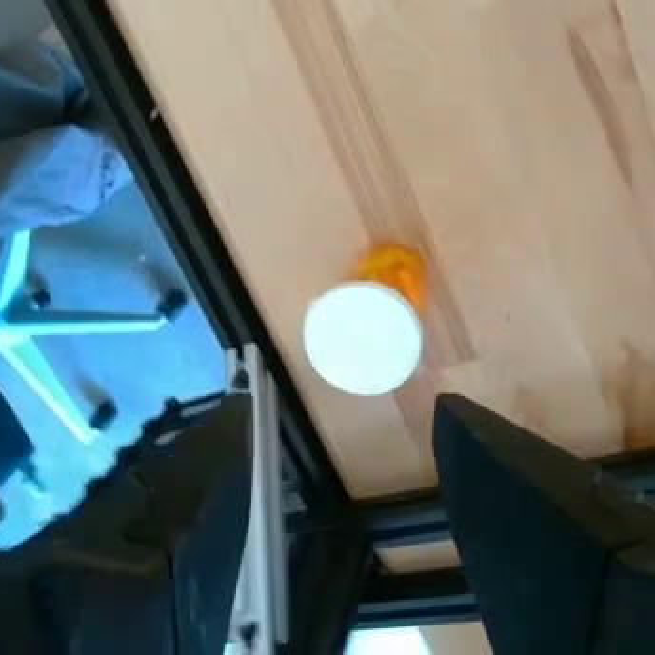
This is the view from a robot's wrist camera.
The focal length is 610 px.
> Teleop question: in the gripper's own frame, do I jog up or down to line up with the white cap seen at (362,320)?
Down
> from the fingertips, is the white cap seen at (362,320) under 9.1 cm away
Nope
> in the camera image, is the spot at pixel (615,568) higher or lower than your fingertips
Lower
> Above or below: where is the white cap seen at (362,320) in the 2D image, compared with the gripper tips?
Above
